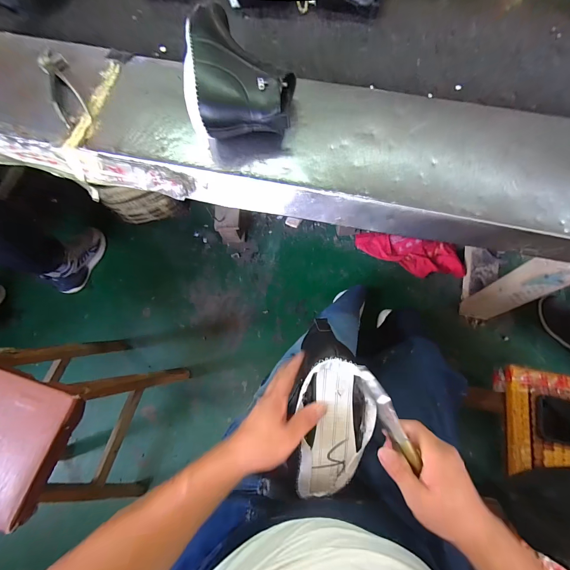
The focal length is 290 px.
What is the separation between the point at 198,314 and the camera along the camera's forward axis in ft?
3.643

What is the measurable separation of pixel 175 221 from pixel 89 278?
1.324 ft

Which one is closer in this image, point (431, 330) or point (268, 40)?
point (268, 40)

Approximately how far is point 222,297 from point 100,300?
48.0 centimetres

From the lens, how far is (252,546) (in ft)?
1.027

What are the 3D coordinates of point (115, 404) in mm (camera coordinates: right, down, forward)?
(-599, 428, 1034)

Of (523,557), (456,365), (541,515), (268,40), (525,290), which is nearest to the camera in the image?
(523,557)

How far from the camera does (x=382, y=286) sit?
109.3 centimetres

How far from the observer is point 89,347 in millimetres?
931

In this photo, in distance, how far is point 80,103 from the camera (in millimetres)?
535

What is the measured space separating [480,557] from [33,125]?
0.869m

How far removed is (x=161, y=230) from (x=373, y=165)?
1042 millimetres

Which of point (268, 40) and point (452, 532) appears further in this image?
point (268, 40)

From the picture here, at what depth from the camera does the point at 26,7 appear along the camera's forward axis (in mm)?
682

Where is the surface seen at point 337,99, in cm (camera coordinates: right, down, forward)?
(9.0, -30.9, 49.6)

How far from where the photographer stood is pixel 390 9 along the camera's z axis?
2.027ft

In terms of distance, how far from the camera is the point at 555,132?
17.17 inches

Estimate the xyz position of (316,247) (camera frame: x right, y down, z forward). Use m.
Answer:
(0.133, -0.148, 1.182)

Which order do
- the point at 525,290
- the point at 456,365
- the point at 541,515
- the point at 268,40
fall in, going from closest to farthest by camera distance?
the point at 541,515 < the point at 268,40 < the point at 525,290 < the point at 456,365

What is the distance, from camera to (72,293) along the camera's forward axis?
1.160 m

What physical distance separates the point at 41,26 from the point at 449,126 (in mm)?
901

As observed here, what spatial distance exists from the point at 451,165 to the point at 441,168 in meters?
0.017

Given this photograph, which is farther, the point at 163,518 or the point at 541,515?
the point at 541,515
